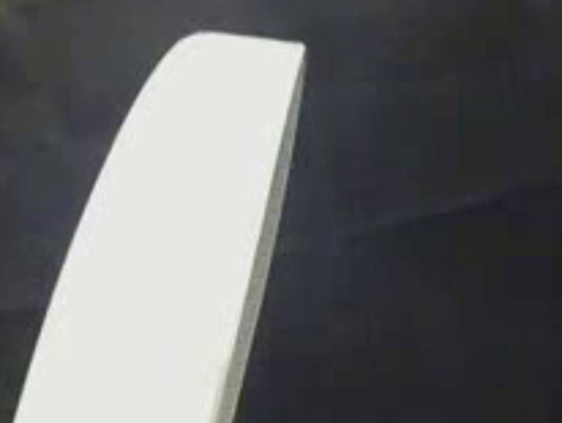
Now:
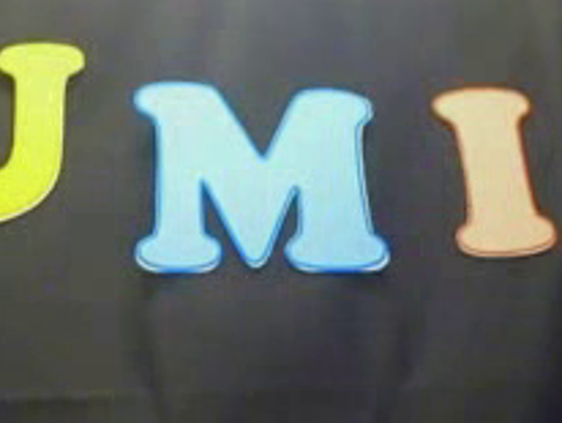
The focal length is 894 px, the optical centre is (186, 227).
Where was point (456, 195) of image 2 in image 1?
out of view
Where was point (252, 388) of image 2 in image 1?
out of view
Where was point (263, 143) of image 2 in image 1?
out of view
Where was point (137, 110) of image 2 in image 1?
out of view
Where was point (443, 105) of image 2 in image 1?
out of view
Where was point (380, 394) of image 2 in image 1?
out of view
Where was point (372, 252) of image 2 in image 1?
out of view
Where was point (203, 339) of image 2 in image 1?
out of view
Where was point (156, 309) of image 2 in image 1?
out of view
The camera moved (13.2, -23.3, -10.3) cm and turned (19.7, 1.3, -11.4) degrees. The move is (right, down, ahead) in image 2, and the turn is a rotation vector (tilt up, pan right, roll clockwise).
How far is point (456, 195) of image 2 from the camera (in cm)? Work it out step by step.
In image 1: out of view, so can't triangulate
Estimated depth ≈ 125.4 cm
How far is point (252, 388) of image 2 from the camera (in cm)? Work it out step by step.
In image 1: out of view, so can't triangulate
Estimated depth ≈ 114.4 cm
